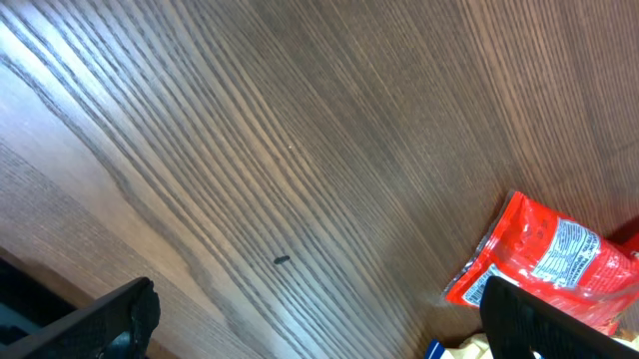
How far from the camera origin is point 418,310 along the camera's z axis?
0.28m

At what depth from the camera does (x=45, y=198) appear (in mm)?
218

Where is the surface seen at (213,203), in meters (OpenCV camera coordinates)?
(-0.075, 0.017, 0.226)

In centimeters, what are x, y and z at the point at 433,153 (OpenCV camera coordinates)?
(7.6, -1.8, 21.7)

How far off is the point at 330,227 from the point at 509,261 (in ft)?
0.46

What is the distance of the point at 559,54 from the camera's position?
19.3 cm

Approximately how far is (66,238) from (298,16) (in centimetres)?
22.5

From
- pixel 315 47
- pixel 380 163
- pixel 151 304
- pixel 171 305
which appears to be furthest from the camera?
pixel 171 305

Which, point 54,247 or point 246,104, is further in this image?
point 54,247

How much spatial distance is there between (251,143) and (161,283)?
0.467ft

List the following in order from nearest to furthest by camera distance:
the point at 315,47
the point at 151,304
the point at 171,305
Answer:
the point at 151,304
the point at 315,47
the point at 171,305

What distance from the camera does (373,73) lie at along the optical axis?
19.3 cm

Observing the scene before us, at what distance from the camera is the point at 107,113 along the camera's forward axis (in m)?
0.20

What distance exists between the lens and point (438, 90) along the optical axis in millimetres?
199

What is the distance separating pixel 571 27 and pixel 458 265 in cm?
17.9

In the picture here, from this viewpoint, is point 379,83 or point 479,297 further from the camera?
point 479,297

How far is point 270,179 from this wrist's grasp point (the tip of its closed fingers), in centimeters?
13.4

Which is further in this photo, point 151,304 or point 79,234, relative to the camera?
point 79,234

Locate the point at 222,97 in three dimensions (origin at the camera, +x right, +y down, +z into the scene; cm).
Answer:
(-6.0, -5.0, 19.5)

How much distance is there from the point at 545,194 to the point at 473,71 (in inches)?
4.48

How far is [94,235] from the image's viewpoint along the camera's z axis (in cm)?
23.3

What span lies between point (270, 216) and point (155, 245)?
0.09m

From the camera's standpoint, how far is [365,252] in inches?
9.90

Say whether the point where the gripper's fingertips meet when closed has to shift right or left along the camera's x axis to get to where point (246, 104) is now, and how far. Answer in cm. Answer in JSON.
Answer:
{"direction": "left", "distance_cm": 4.5}

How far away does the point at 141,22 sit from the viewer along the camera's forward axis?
0.574 ft

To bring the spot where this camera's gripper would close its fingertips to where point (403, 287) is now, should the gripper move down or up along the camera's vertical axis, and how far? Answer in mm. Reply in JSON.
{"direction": "down", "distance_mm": 56}

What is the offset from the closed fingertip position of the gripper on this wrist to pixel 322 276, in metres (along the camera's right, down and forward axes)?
(0.002, 0.044, 0.165)
